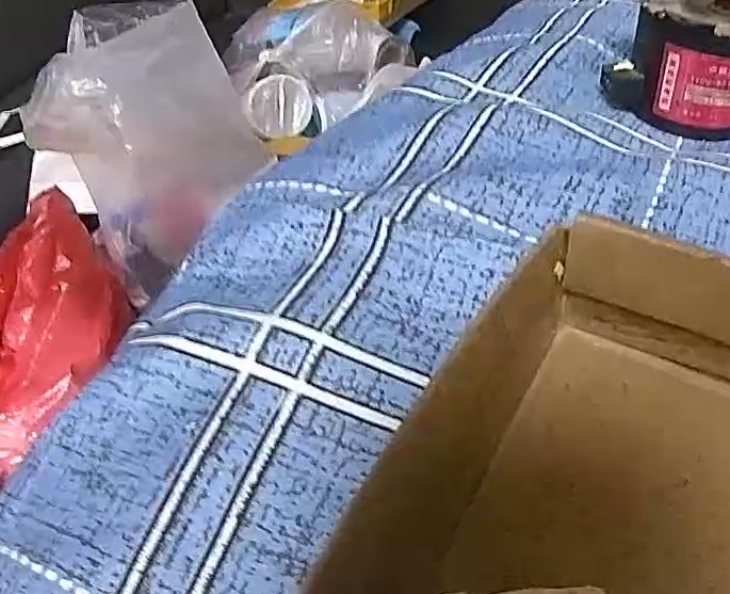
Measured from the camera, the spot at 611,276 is 16 cm away.
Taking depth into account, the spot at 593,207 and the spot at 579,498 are 11 cm apart.
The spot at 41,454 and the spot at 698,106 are 27 cm apart.
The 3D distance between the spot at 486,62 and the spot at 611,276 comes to 16 cm.
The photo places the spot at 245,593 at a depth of 13 cm.
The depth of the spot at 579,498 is 14 cm.
